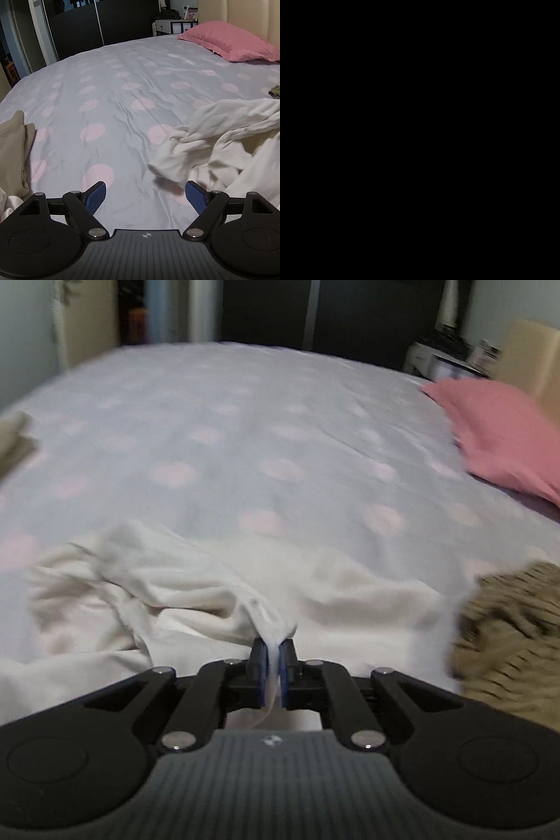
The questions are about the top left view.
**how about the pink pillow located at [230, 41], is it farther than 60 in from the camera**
No

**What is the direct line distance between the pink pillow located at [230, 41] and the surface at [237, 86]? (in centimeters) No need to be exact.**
Best guess: 49 cm.

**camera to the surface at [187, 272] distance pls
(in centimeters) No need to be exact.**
It's roughly 4 cm from the lens.

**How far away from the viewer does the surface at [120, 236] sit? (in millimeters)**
I'd say 58 mm.

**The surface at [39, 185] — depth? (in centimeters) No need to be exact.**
Maybe 31 cm.

